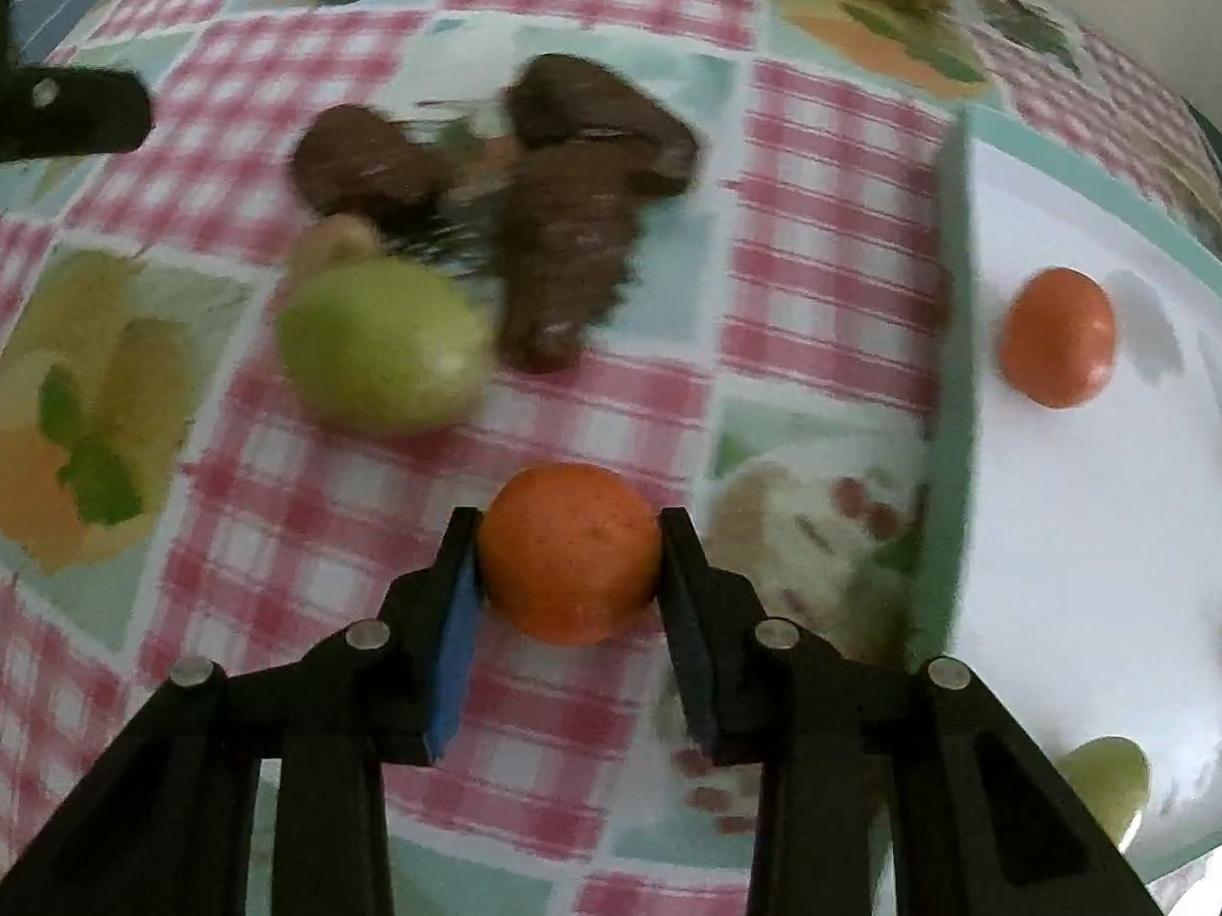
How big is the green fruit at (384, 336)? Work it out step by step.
Actual size ≈ 3.7 cm
Opposite edges: (379, 258), (392, 437)
Apparent size = √((392 - 379)² + (437 - 258)²) = 179 px
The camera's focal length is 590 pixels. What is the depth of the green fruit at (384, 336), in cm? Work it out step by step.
Depth = focal length × actual size / apparent size = 590 × 3.7 / 179 = 12.2 cm
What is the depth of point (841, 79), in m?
0.18
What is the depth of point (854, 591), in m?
0.12
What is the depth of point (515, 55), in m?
0.18
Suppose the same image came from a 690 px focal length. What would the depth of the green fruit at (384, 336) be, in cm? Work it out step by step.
Depth = focal length × actual size / apparent size = 690 × 3.7 / 179 = 14.3 cm
